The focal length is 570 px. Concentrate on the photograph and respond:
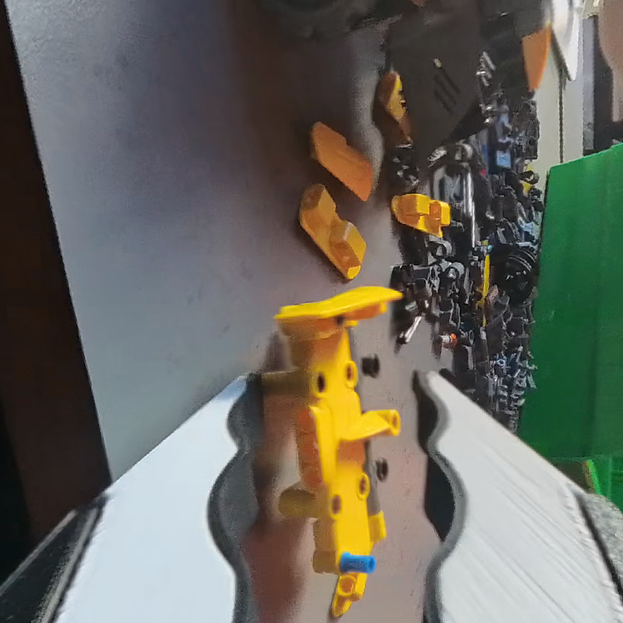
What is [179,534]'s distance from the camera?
83 millimetres

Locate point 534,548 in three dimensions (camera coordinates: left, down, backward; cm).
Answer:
(-3.3, 3.5, -7.8)

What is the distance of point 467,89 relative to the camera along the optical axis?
0.193 meters

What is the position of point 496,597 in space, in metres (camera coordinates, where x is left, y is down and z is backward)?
(-0.025, 0.038, -0.069)

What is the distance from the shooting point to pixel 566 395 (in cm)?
41.1

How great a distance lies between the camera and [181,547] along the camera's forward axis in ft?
0.262

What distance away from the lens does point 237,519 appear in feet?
0.323

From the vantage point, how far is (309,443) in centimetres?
13.6

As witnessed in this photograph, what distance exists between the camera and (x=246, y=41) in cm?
17.1

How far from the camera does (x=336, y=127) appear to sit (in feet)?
0.689

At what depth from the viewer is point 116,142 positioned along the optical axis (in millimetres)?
130
